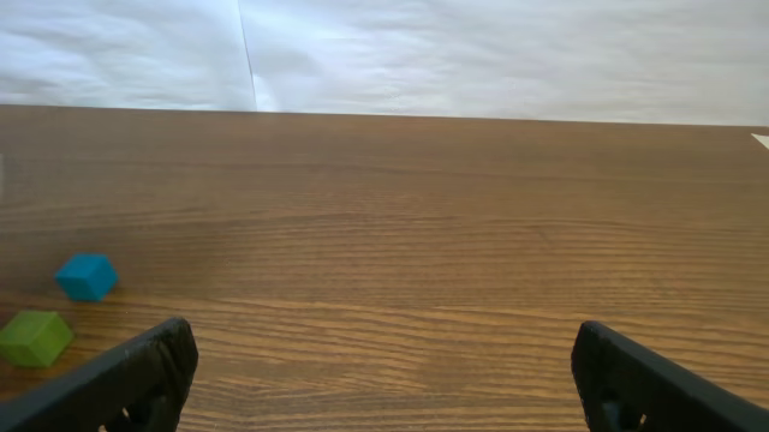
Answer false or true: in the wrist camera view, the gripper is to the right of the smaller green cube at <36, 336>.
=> true
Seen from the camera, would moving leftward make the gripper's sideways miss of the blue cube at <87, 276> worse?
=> no
